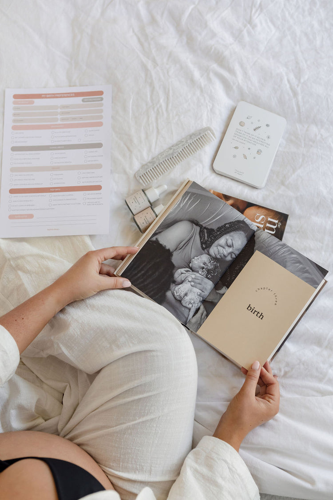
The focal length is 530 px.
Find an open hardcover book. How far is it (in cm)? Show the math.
Pixel: (223, 275)
Edges: (149, 227), (295, 323)
Size in pixels = √((295 - 149)² + (323 - 227)²) = 175 px
Real size ≈ 32.0 cm
Distance = focal length · real size / size in pixels = 530 · 32.0 / 175 = 96.9 cm
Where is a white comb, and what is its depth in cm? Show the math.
Pixel: (174, 155)
Edges: (138, 179), (212, 130)
Size in pixels = √((212 - 138)² + (179 - 130)²) = 89 px
Real size ≈ 17.8 cm
Distance = focal length · real size / size in pixels = 530 · 17.8 / 89 = 106.0 cm
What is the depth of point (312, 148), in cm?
106.6
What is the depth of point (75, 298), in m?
0.90
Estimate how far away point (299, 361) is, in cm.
95.3
